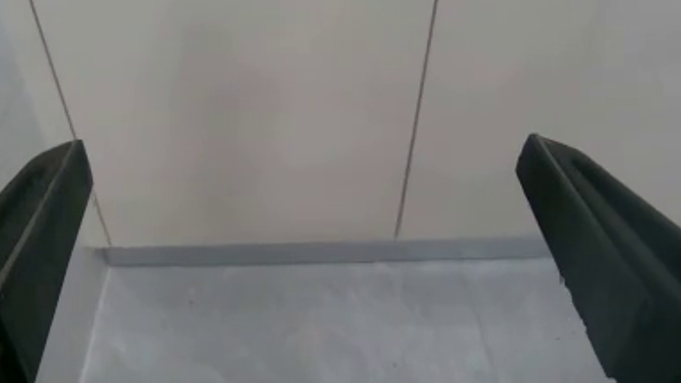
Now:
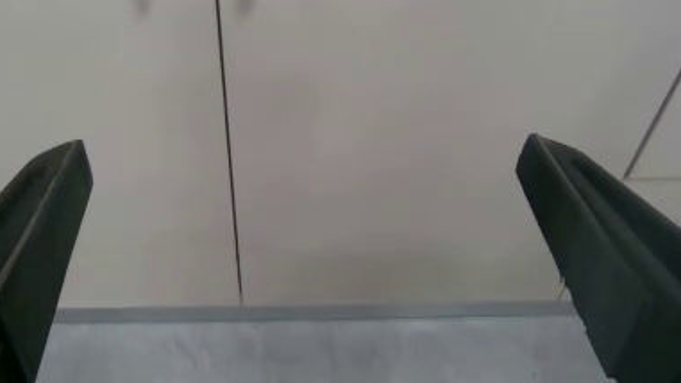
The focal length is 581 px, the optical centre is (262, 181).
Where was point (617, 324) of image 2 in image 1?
on the gripper
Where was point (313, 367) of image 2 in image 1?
[449, 300]
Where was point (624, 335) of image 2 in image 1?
on the gripper
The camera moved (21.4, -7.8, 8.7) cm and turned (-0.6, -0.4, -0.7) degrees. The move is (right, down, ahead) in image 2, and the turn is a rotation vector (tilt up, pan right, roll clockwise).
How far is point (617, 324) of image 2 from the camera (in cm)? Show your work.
Same point in image 1: it moves with the camera, so can't triangulate
Depth ≈ 10.0 cm
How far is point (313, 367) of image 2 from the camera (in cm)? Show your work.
Same point in image 1: (449, 300)
Lens distortion: small
Without the rotation = (449, 300) rotated by (0.6, 0.4, 0.7) degrees = (452, 296)
Parallax in x = 452 − 313 = 139 px
Pixels from centre = 452 − 262 = 190 px
Depth = (focal length × move right − pixels from centre × move ahead) ÷ parallax = (581 × 21.4 − 190 × 8.7) ÷ 139 = (12433.4 − 1653) ÷ 139 = 10780.4 ÷ 139 = 77.6 cm
